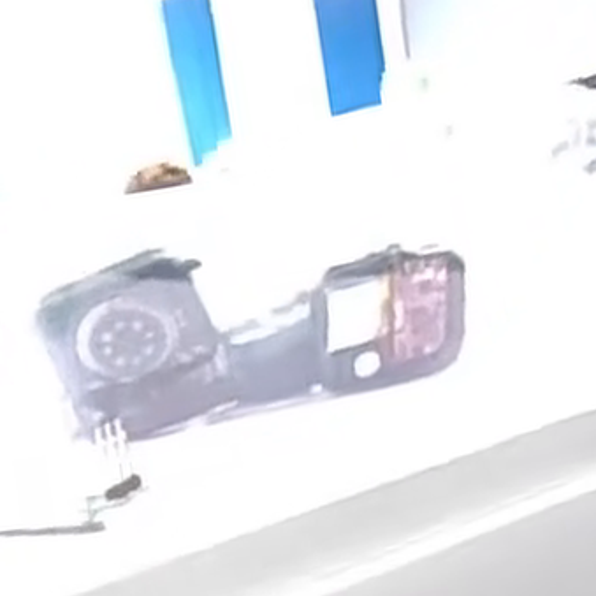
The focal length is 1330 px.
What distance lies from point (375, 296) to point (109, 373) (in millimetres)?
73

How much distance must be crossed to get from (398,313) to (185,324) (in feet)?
0.192

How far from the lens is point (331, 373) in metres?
0.355

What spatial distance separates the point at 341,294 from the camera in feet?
1.150

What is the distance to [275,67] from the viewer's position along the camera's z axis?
2.515 ft

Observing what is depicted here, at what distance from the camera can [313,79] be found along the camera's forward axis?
0.771 metres

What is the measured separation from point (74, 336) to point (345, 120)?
458 millimetres

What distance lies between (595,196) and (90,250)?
26.8cm

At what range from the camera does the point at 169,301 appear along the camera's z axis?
334mm

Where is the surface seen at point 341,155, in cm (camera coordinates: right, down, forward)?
(2.4, -7.9, 76.4)

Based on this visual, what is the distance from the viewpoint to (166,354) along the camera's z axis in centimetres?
33.8

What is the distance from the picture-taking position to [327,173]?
764 mm

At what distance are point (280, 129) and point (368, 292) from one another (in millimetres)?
428

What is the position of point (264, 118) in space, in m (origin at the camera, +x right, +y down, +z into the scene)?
(-0.020, -0.101, 0.769)

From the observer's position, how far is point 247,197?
0.763 m

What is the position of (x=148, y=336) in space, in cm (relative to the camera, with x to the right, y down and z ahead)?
(-3.8, 1.0, 33.4)

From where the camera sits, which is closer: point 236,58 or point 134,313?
point 134,313

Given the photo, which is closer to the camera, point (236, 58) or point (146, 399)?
point (146, 399)

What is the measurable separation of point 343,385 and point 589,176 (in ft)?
1.374

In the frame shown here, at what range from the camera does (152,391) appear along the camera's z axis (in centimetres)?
35.2

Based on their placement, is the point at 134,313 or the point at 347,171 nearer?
the point at 134,313
